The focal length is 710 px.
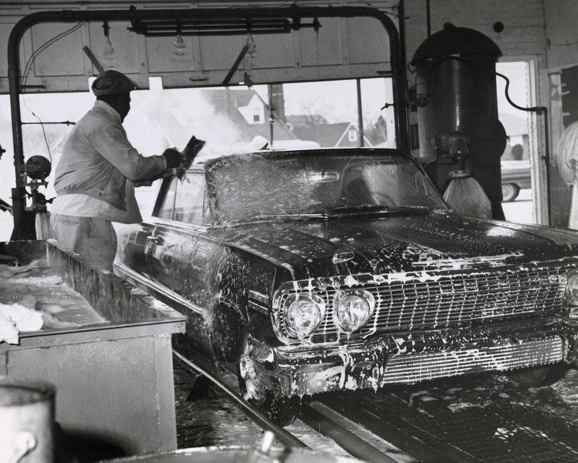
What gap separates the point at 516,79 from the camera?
11.6m

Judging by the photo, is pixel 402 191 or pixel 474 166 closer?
pixel 402 191

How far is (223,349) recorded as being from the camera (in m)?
3.70

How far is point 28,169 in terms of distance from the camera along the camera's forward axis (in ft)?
25.3

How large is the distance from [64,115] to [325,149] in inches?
269

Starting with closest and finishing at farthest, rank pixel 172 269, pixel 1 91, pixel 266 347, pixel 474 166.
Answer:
pixel 266 347
pixel 172 269
pixel 474 166
pixel 1 91

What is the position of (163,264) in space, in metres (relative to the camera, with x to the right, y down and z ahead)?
(-0.83, 0.22, 4.70)

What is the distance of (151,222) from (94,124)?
860 mm

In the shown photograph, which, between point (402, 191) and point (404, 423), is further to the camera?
point (402, 191)

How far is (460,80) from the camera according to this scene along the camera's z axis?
26.8 feet

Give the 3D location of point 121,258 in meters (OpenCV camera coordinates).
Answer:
(-1.38, 0.22, 5.87)

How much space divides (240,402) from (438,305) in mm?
1023

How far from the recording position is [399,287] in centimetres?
325

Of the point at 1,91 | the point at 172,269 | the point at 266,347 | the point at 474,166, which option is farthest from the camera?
the point at 1,91

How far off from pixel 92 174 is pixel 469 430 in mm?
2984

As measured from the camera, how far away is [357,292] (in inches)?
126

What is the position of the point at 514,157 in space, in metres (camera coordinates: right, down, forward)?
(3.96, -1.30, 12.52)

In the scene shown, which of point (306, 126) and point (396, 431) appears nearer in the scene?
point (396, 431)

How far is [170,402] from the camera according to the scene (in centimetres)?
185

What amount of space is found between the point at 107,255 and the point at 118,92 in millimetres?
1134

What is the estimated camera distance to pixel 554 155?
11.3m

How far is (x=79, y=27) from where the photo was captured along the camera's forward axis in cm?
1011

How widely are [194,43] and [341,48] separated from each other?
2.25 m
